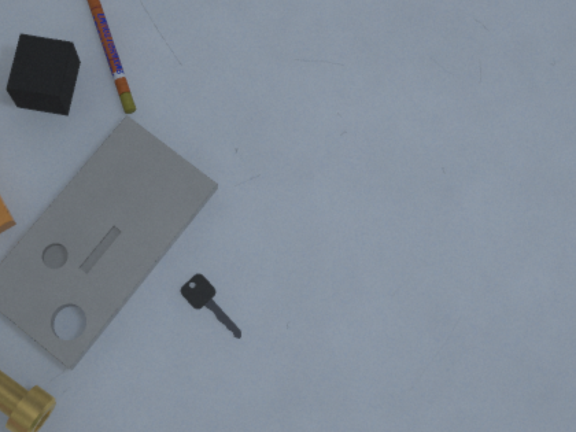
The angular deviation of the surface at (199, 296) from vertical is 89 deg.
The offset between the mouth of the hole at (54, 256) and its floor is 0.8 centimeters.
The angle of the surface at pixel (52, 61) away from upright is 90 deg.
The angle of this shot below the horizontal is 77 deg.
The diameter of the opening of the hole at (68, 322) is 2.3 centimeters.
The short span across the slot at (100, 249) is 0.7 centimeters.
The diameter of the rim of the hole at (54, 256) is 1.7 centimeters.
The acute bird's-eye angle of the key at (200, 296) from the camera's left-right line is 46 deg.
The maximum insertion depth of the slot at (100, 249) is 0.4 centimeters.
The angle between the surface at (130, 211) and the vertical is 90 deg.
